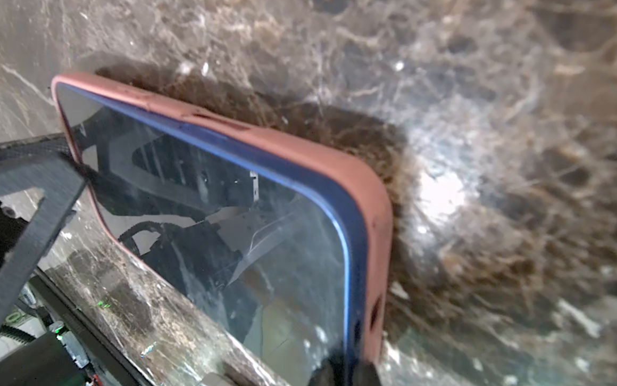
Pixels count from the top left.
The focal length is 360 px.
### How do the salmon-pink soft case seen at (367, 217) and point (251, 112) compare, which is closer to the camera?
The salmon-pink soft case seen at (367, 217)

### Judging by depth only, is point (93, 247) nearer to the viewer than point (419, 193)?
No

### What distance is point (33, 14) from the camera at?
0.167 m

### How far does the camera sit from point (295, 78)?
0.086 m

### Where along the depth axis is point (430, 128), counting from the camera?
0.069 m

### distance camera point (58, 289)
0.394 m

